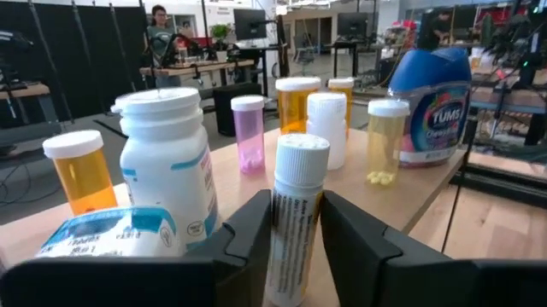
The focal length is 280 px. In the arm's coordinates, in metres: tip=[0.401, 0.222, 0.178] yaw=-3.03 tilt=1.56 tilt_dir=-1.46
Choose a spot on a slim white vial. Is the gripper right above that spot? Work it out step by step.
Slim white vial: pixel (292, 217)
Going straight down, the gripper lands at: (300, 204)
Error right in the image ~ -0.003 m
Error up in the image ~ -0.011 m
Image right, in the arm's axes = (cos(yaw), sin(yaw)) = (cos(-3.03), sin(-3.03)) = (-0.994, -0.111)
Image up, in the arm's axes = (-sin(yaw), cos(yaw)) = (0.111, -0.994)
Move = error right * image right + error up * image up = -0.003 * (-0.994, -0.111) + (-0.011) * (0.111, -0.994) = (0.002, 0.011) m
New position = tip + move = (0.401, 0.222) + (0.002, 0.011) = (0.403, 0.233) m
Length of the move = sqrt(0.002**2 + 0.011**2) = 0.011 m
Lined up (within 0.02 m)? 0.011 < 0.02, so yes
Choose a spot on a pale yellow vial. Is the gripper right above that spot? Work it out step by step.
Pale yellow vial: pixel (385, 141)
Going straight down, the gripper lands at: (300, 204)
Error right in the image ~ 0.067 m
Error up in the image ~ 0.091 m
Image right, in the arm's axes = (cos(yaw), sin(yaw)) = (cos(-3.03), sin(-3.03)) = (-0.994, -0.111)
Image up, in the arm's axes = (-sin(yaw), cos(yaw)) = (0.111, -0.994)
Move = error right * image right + error up * image up = 0.067 * (-0.994, -0.111) + 0.091 * (0.111, -0.994) = (-0.056, -0.098) m
New position = tip + move = (0.401, 0.222) + (-0.056, -0.098) = (0.345, 0.124) m
Length of the move = sqrt((-0.056)**2 + (-0.098)**2) = 0.113 m
Lined up (within 0.02 m)? 0.113 >= 0.02, so no
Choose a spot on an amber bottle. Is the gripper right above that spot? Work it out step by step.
Amber bottle: pixel (79, 169)
Going straight down, the gripper lands at: (300, 204)
Error right in the image ~ -0.114 m
Error up in the image ~ 0.037 m
Image right, in the arm's axes = (cos(yaw), sin(yaw)) = (cos(-3.03), sin(-3.03)) = (-0.994, -0.111)
Image up, in the arm's axes = (-sin(yaw), cos(yaw)) = (0.111, -0.994)
Move = error right * image right + error up * image up = -0.114 * (-0.994, -0.111) + 0.037 * (0.111, -0.994) = (0.117, -0.024) m
New position = tip + move = (0.401, 0.222) + (0.117, -0.024) = (0.518, 0.198) m
Length of the move = sqrt(0.117**2 + (-0.024)**2) = 0.119 m
Lined up (within 0.02 m)? 0.119 >= 0.02, so no
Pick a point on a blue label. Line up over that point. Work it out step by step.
Blue label: pixel (107, 234)
Going straight down, the gripper lands at: (300, 204)
Error right in the image ~ -0.074 m
Error up in the image ~ -0.011 m
Image right, in the arm's axes = (cos(yaw), sin(yaw)) = (cos(-3.03), sin(-3.03)) = (-0.994, -0.111)
Image up, in the arm's axes = (-sin(yaw), cos(yaw)) = (0.111, -0.994)
Move = error right * image right + error up * image up = -0.074 * (-0.994, -0.111) + (-0.011) * (0.111, -0.994) = (0.072, 0.019) m
New position = tip + move = (0.401, 0.222) + (0.072, 0.019) = (0.473, 0.241) m
Length of the move = sqrt(0.072**2 + 0.019**2) = 0.074 m
Lined up before moving (within 0.02 m)? 0.074 >= 0.02, so no
